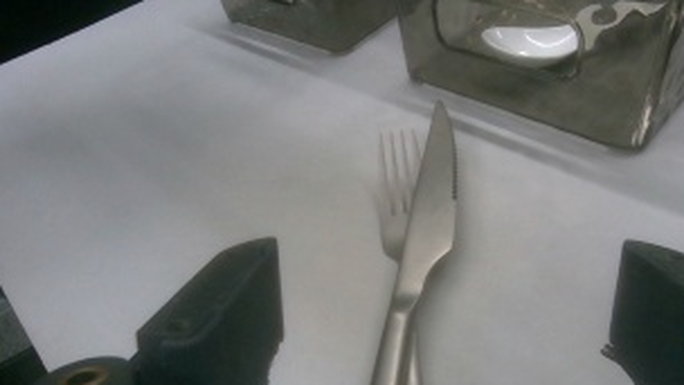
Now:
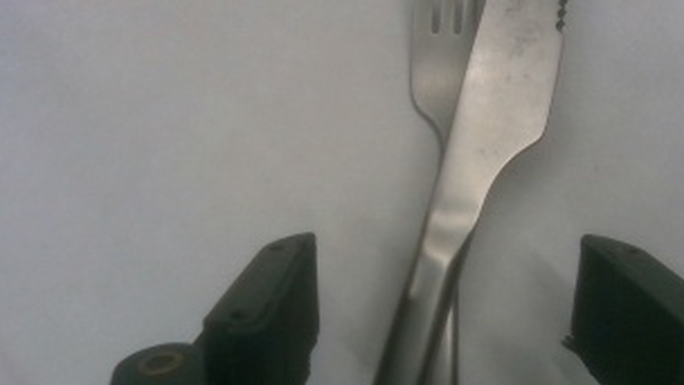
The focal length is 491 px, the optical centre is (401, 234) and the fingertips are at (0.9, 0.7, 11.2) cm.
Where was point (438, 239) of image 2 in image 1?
[399, 306]
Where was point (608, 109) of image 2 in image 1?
[497, 238]
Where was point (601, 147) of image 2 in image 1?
[496, 257]
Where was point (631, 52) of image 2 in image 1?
[505, 209]
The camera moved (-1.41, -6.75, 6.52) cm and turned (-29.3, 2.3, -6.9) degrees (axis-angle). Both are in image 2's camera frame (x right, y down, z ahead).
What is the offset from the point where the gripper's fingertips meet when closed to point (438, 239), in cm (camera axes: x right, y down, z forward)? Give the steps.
In image 1: (399, 306)
Lens distortion: small
Corrected for the turn = (399, 306) rotated by (29.3, -2.3, 6.9) degrees = (385, 44)
Disparity in y = 44 - 239 = -195 px
Pixels from centre = 44 - 234 = -190 px
Depth = (focal length * move down - pixels from centre * move ahead) / disparity = (491 * (-6.75) - (-190) * 6.52) / (-195) = (-3314.25 - (-1238.8)) / (-195) = -2075.45 / (-195) = 10.6 cm
Right of the camera = (x - centre x) * depth / focal length = (438 - 401) * 10.6 / 491 = 0.8 cm
Down from the camera = (y - centre y) * depth / focal length = (239 - 234) * 10.6 / 491 = 0.1 cm
Offset = (right, down, depth) - fingertips = (0.8, 0.1, 10.6) - (0.9, 0.7, 11.2) = (-0.1, -0.6, -0.6) cm
Would the fingertips close on that exact spot? yes
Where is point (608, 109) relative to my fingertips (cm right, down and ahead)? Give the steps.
In image 1: (497, 238)
Lens distortion: small
Corrected for the turn = (497, 238) rotated by (29.3, -2.3, 6.9) degrees = (503, -22)
Disparity in y = -22 - 109 = -131 px
Pixels from centre = -22 - 234 = -256 px
Depth = (focal length * move down - pixels from centre * move ahead) / disparity = (491 * (-6.75) - (-256) * 6.52) / (-131) = (-3314.25 - (-1669.12)) / (-131) = -1645.13 / (-131) = 12.6 cm
Right of the camera = (x - centre x) * depth / focal length = (608 - 401) * 12.6 / 491 = 5.3 cm
Down from the camera = (y - centre y) * depth / focal length = (109 - 234) * 12.6 / 491 = -3.2 cm
Offset = (right, down, depth) - fingertips = (5.3, -3.2, 12.6) - (0.9, 0.7, 11.2) = (4.4, -3.9, 1.4) cm
Would the fingertips close on that exact spot? no
